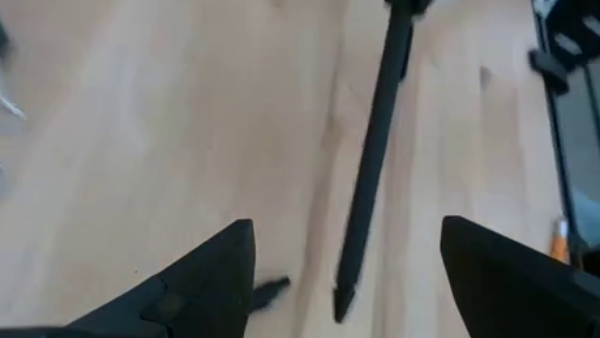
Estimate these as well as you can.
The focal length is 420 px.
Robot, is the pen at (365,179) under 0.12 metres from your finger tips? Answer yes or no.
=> Yes.
